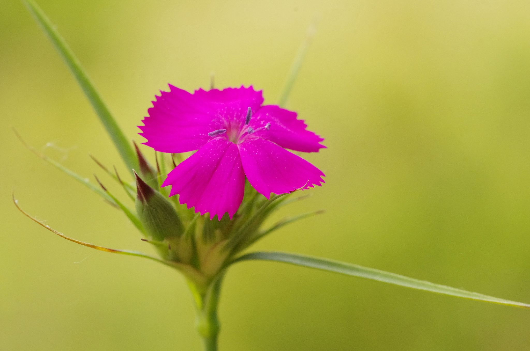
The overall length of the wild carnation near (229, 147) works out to 0.9 in.
